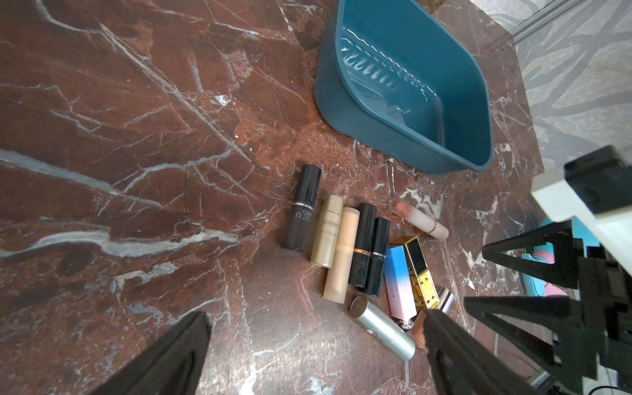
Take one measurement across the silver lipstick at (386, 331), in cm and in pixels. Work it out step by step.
Physical size ≈ 8.0 cm
Edges: (352, 301), (413, 355)
Apparent size = √((413 - 352)² + (355 - 301)²) = 81 px
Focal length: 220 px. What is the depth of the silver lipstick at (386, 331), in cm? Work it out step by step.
Depth = focal length × physical size / apparent size = 220 × 8.0 / 81 = 21.7 cm
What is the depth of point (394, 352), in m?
0.22
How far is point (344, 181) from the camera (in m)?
0.25
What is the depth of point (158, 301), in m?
0.15
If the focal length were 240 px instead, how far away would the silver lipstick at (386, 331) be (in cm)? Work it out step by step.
Depth = focal length × physical size / apparent size = 240 × 8.0 / 81 = 23.7 cm
